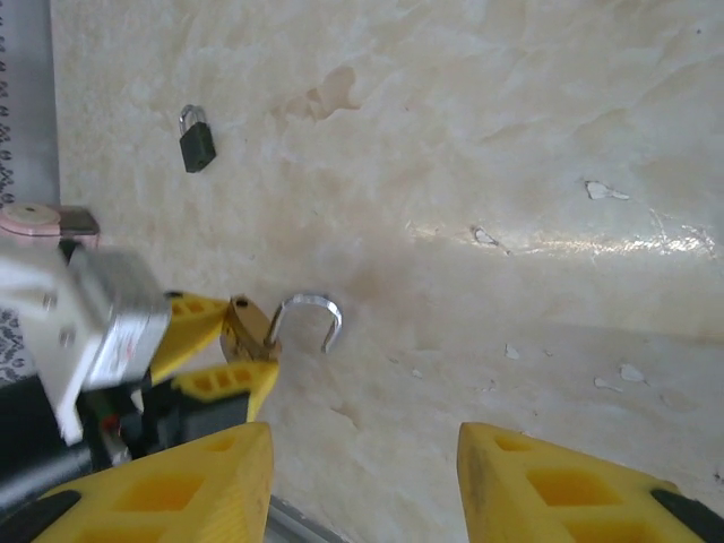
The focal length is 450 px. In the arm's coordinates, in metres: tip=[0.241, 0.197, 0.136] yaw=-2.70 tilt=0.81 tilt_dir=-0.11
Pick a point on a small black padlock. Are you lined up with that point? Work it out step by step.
Small black padlock: pixel (197, 143)
Going straight down, the gripper lands at: (562, 345)
Offset right in the image: about -0.267 m
Offset up in the image: about 0.123 m
Image right, in the arm's axes = (cos(yaw), sin(yaw)) = (cos(-2.70), sin(-2.70)) = (-0.904, -0.427)
Image up, in the arm's axes = (-sin(yaw), cos(yaw)) = (0.427, -0.904)
Move = offset right * image right + offset up * image up = -0.267 * (-0.904, -0.427) + 0.123 * (0.427, -0.904) = (0.294, 0.003) m
Target = tip + move = (0.241, 0.197) + (0.294, 0.003) = (0.535, 0.200) m
Distance to move = sqrt(0.294^2 + 0.003^2) = 0.294 m
Lined up (within 0.02 m)? 0.294 >= 0.02, so no
